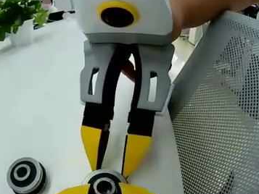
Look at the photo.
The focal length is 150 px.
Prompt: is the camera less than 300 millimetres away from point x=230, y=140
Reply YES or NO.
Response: YES

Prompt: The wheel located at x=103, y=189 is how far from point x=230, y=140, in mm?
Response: 153 millimetres

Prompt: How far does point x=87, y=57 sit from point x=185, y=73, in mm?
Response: 177 millimetres

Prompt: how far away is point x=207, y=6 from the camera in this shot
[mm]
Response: 186 millimetres

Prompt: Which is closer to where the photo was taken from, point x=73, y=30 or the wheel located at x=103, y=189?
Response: The wheel located at x=103, y=189

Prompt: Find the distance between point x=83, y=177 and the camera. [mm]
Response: 136 millimetres

